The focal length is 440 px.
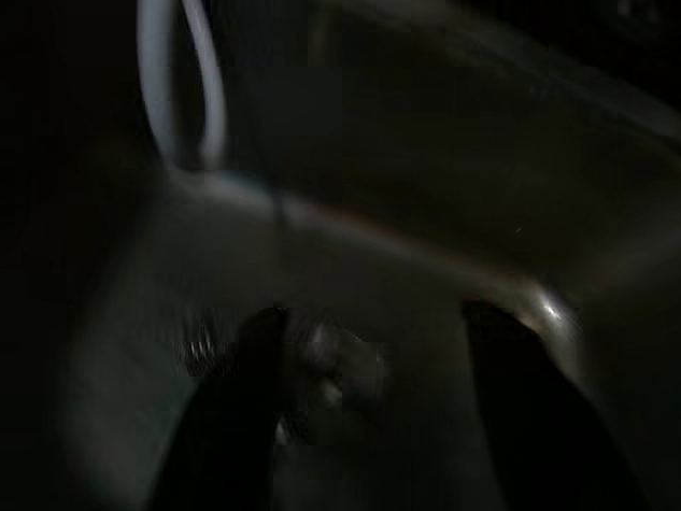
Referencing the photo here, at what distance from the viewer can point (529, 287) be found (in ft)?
1.41

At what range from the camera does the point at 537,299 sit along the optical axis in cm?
42.6

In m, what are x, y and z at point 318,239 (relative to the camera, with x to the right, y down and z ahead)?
(-0.021, -0.016, 0.416)

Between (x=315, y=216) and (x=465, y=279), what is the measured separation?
16.2 cm

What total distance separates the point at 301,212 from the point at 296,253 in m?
0.04

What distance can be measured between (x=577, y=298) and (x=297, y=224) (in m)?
0.27

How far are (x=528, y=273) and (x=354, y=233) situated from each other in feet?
0.57

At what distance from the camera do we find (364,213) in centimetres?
40.8

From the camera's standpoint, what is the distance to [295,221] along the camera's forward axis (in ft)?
1.36

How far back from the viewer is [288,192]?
400mm

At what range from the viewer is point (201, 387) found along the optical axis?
0.279 feet

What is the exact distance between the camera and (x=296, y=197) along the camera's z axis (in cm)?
40.6

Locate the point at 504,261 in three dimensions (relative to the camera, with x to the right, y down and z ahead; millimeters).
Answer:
(161, 6, 428)

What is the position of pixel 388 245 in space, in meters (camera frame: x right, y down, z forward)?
(0.047, -0.010, 0.427)

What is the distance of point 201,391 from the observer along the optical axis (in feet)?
0.27

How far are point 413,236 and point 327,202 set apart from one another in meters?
0.09

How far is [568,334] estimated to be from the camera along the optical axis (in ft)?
1.32
